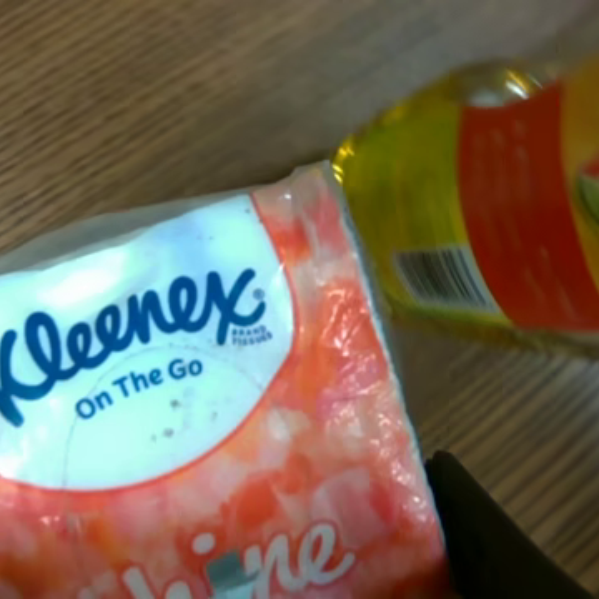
Which of the package seen at (142, 383) or the bottle seen at (556, 183) would a ball rolled straight from the camera at constant speed hit first, if aimed at each in turn?

the package

Once the picture is given a quarter turn to the left, is the bottle seen at (556, 183) positioned higher or lower than the package seen at (142, 383)?

higher

Would telling the robot to swing its gripper leftward in the camera frame send it away from it or toward it, with respect to the barcode seen at (441, 273)?

away from it

Which way, right or left, should you tell someone standing in front of the camera and facing it to turn so the barcode seen at (441, 273) is straight ahead?

left

If a gradient fades the image to black at its top edge, which of the barcode seen at (441, 273) or the bottle seen at (556, 183) would be dimmed more?

the bottle

Consider two statements: the bottle seen at (556, 183) is to the right of the package seen at (142, 383), and the bottle seen at (556, 183) is to the left of the package seen at (142, 383). Which statement holds, the first claim or the second claim?

the first claim

